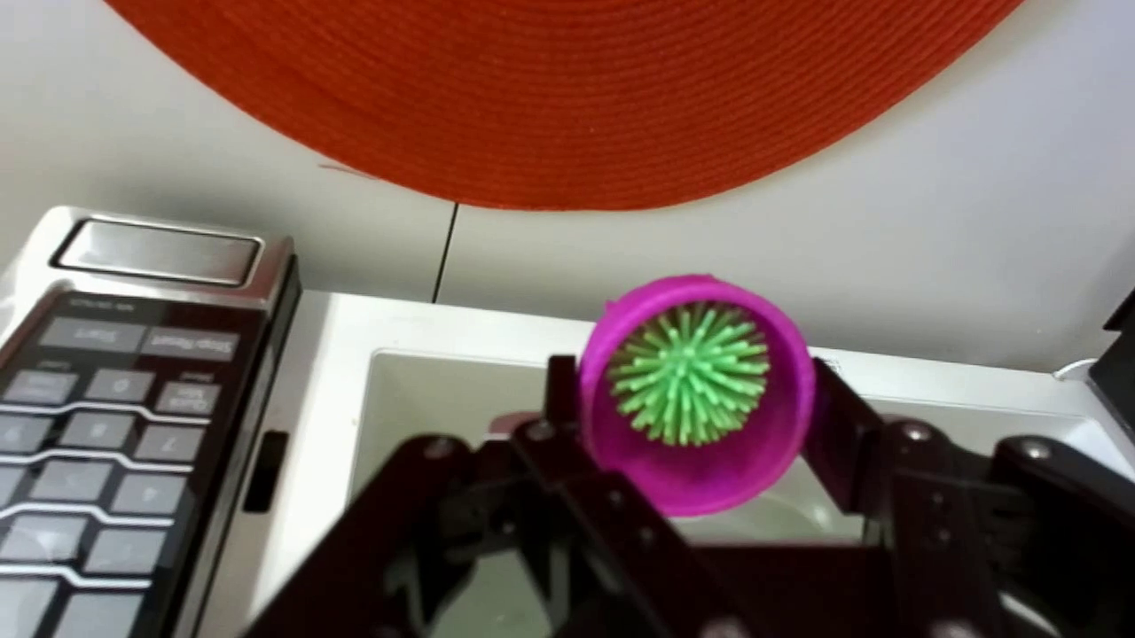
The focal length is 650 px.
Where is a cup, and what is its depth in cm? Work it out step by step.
Pixel: (701, 483)
Opposite edges: (600, 319), (790, 465)
Size in the image = sqrt((790 - 600)^2 + (465 - 319)^2) = 240 px
Physical size: about 5.8 cm
Depth = focal length * physical size / size in the image = 650 * 5.8 / 240 = 15.7 cm
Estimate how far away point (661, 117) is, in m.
0.269
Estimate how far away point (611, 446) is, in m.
0.166
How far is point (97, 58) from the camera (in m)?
0.240
